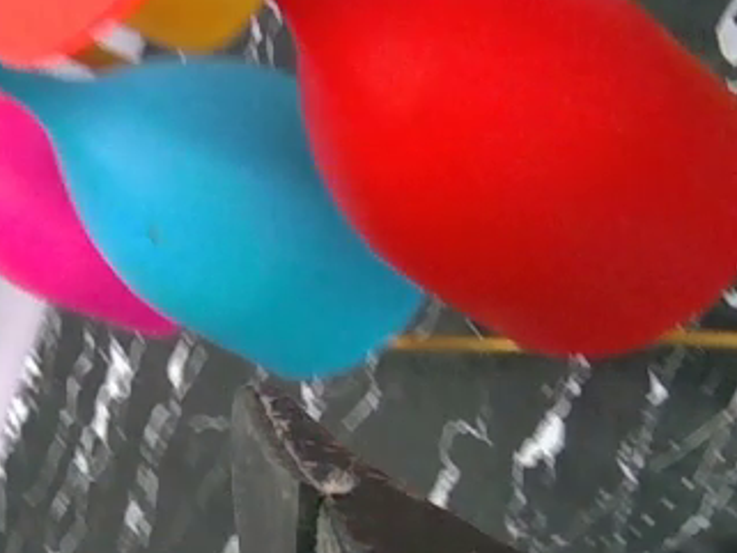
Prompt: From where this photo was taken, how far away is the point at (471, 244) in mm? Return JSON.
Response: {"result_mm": 214}

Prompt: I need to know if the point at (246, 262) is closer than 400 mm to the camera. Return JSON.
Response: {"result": true}

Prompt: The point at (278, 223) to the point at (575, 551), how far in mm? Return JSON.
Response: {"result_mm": 261}

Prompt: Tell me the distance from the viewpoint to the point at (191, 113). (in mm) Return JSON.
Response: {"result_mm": 245}

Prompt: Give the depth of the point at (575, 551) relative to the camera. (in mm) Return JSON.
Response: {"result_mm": 452}

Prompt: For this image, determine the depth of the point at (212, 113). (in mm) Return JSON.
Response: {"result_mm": 247}

